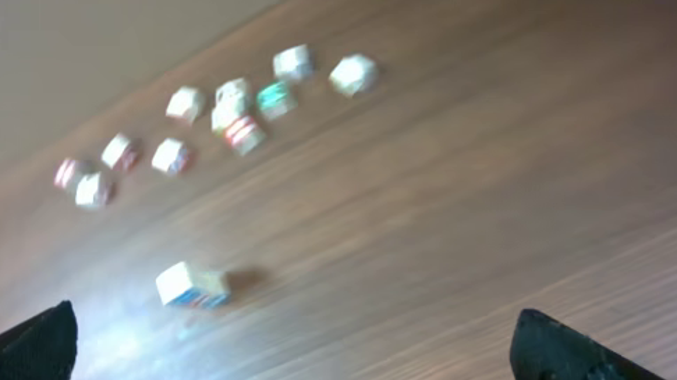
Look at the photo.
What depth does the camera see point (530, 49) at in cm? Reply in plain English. It's about 54.6 centimetres away.
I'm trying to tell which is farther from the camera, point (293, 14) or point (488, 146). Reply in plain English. Point (293, 14) is the more distant one.
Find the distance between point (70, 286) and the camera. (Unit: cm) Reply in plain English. Its depth is about 60.6 centimetres.
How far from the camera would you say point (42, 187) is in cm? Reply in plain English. Approximately 67.9 centimetres.
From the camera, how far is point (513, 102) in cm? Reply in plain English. 53.1 centimetres, roughly.
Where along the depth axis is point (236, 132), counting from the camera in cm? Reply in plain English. 58.0 centimetres.
